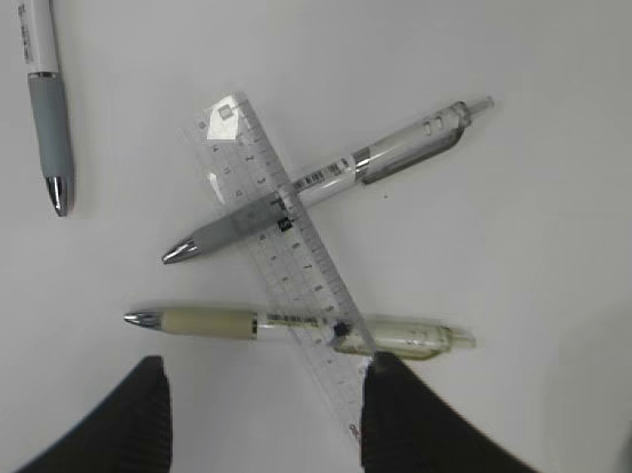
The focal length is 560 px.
In this image, the depth of the ruler at (245, 170) is roughly 23.3 centimetres.
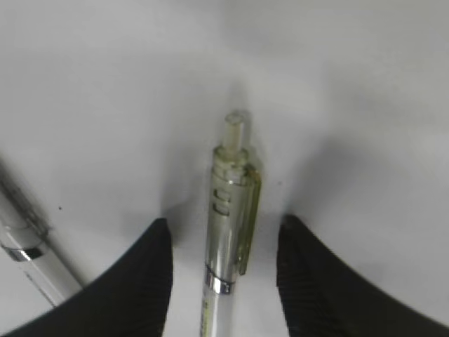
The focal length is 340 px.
In this image, the depth of the pen at (236, 182) is roughly 10.3 centimetres.
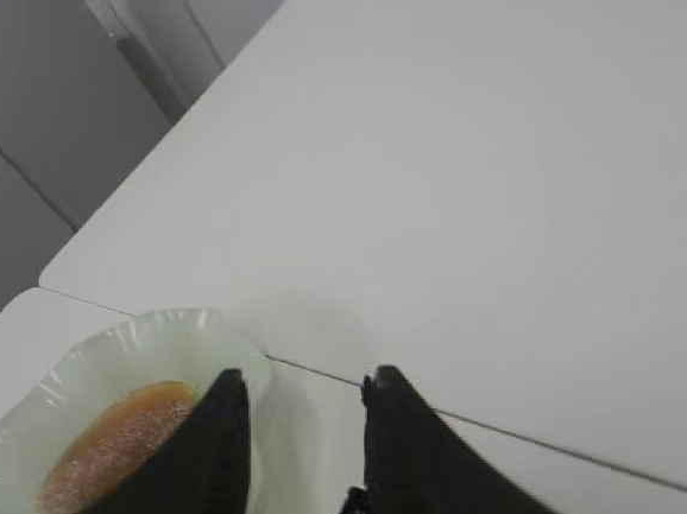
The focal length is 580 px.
In this image, the depth of the bread at (131, 430) is roughly 33.9 centimetres.
